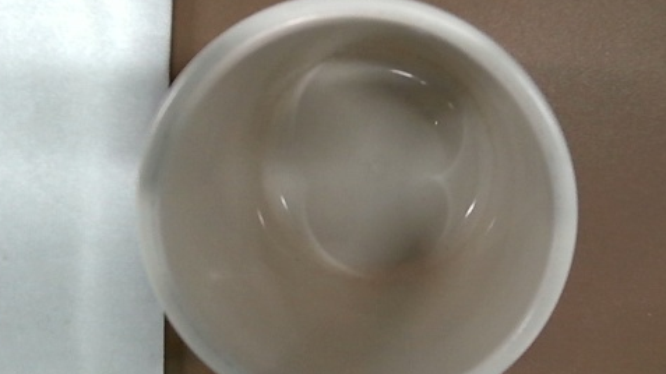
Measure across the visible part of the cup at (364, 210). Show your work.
Actual span: about 11.0 cm
Endpoints: (151, 139), (565, 277)
Apparent span = sqrt((565 - 151)^2 + (277 - 139)^2) = 436 px
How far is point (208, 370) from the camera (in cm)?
20.9
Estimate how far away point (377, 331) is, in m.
0.17
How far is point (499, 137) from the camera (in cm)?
17.6
